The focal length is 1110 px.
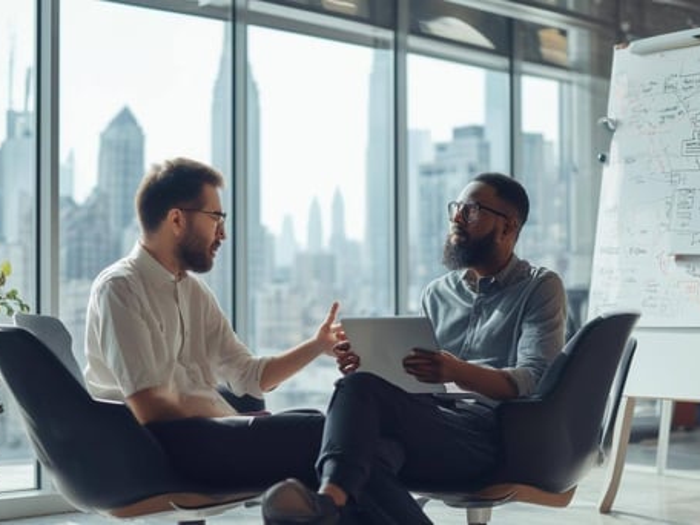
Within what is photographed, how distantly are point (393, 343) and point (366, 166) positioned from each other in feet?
9.56

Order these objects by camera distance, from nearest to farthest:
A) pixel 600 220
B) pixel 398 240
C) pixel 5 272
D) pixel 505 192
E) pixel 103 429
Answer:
pixel 103 429
pixel 505 192
pixel 5 272
pixel 600 220
pixel 398 240

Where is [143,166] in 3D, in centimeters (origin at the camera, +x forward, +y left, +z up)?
(461, 85, 40)

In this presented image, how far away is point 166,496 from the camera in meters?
2.32

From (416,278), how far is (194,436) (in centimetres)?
333

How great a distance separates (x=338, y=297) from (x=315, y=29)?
130cm

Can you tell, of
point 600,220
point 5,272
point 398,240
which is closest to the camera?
point 5,272

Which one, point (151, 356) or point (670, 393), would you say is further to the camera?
point (670, 393)

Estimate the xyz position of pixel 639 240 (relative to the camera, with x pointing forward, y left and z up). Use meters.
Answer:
(4.30, -1.12, 0.09)

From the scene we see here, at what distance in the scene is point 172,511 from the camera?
93.4 inches

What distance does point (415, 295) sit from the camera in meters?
5.57

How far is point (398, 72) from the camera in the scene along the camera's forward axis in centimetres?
543

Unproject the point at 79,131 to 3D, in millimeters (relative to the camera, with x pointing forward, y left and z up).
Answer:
(4428, 1073, 520)

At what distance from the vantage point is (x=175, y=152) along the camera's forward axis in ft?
15.3

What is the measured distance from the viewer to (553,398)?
247 centimetres

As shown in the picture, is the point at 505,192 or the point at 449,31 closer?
the point at 505,192

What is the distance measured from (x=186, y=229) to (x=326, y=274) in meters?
2.91

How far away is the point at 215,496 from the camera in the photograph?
2.36 metres

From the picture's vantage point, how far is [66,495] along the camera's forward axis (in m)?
2.33

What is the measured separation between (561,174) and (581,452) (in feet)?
13.2

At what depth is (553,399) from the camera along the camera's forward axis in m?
2.47

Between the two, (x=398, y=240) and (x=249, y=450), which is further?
(x=398, y=240)

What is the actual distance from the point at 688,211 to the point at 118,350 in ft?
8.18
